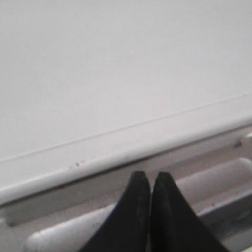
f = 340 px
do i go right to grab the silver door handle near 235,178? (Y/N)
Y.
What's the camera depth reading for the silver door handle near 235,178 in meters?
0.141 m.
